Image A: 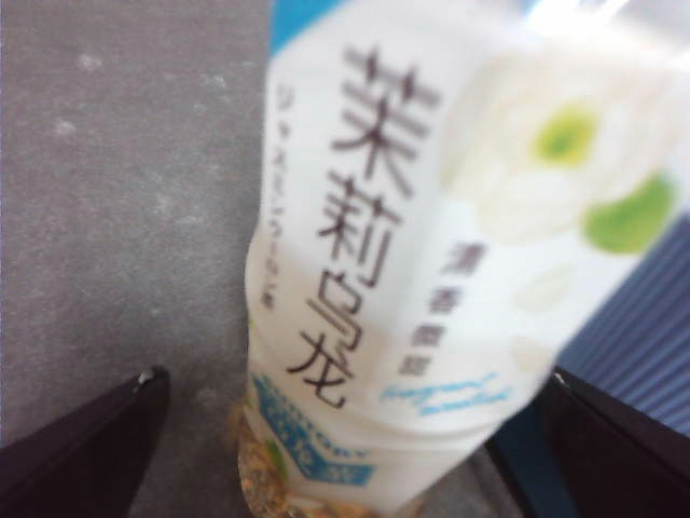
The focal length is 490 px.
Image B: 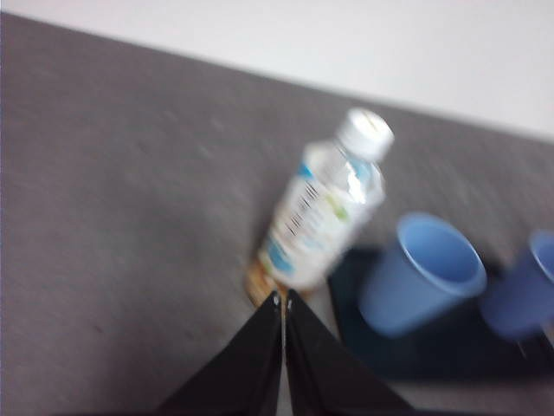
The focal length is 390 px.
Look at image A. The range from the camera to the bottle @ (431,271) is 5.7cm.
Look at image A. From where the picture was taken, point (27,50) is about 30.9cm away.
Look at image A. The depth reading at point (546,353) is 7.3cm.
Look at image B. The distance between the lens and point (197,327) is 35.0cm.
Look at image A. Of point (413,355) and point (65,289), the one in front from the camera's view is point (413,355).
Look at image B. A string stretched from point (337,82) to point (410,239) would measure 43.6cm.
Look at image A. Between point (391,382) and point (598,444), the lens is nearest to point (391,382).
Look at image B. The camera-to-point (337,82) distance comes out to 73.2cm.
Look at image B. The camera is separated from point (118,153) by 46.4cm.
